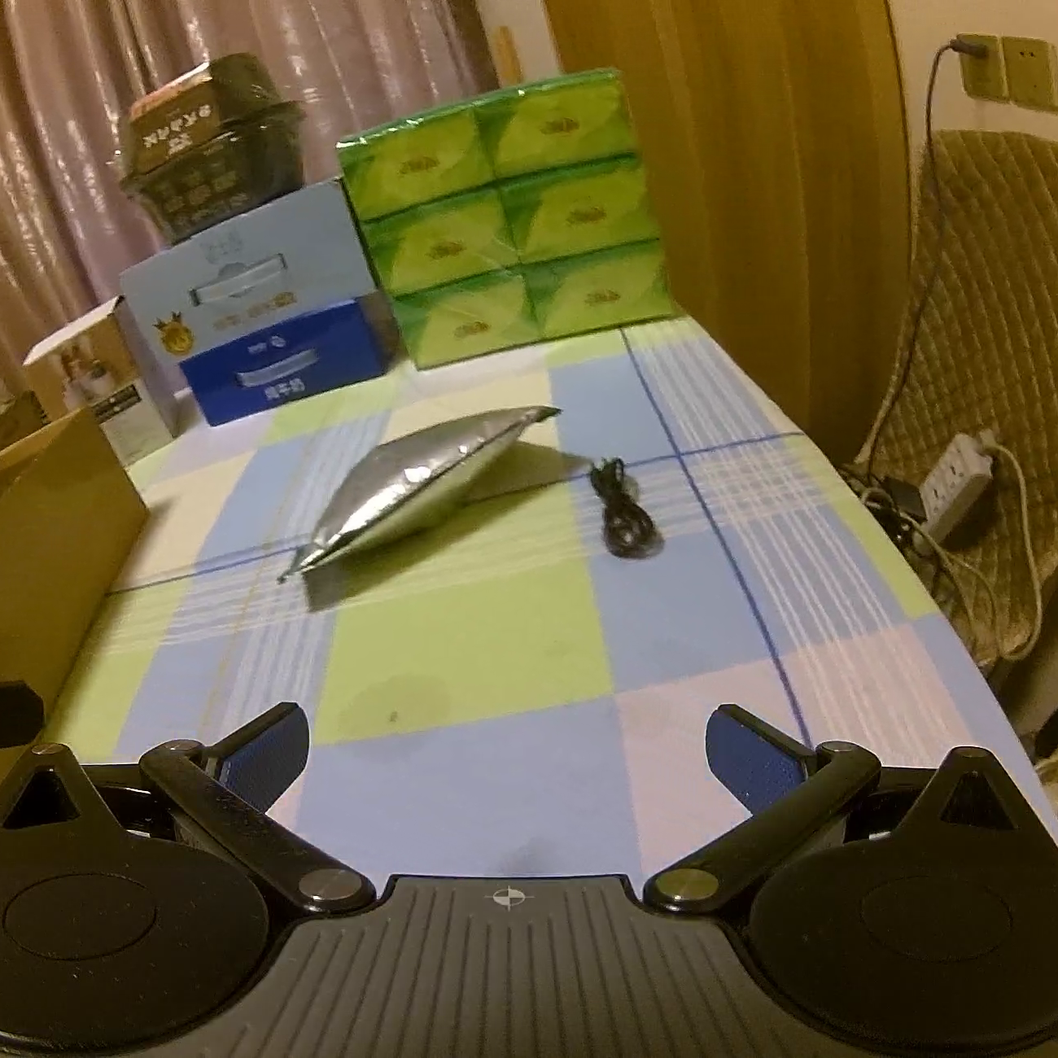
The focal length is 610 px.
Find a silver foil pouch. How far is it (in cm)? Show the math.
Location: (421, 485)
Opposite edges: (314, 526), (559, 412)
Size in pixels = sqrt((559 - 314)^2 + (526 - 412)^2) = 270 px
Actual size: about 16.4 cm
Distance = focal length * actual size / size in pixels = 610 * 16.4 / 270 = 37.1 cm
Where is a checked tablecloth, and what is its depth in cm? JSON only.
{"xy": [478, 652], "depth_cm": 29.7}
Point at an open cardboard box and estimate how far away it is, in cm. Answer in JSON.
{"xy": [30, 530], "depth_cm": 34.5}
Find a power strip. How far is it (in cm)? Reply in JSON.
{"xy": [958, 481], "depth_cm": 56.1}
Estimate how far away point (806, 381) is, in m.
0.83
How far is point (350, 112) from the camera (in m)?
1.12
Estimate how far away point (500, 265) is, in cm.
50.7
